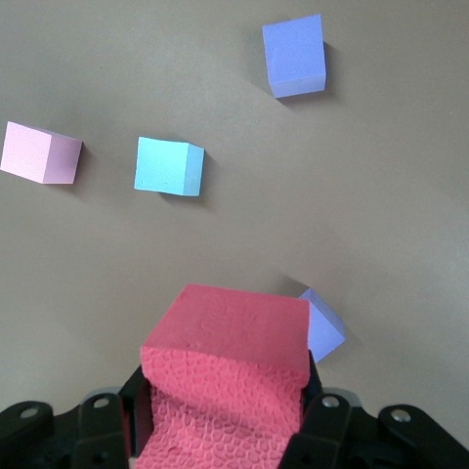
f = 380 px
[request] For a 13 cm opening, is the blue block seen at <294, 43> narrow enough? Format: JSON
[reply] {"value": true}
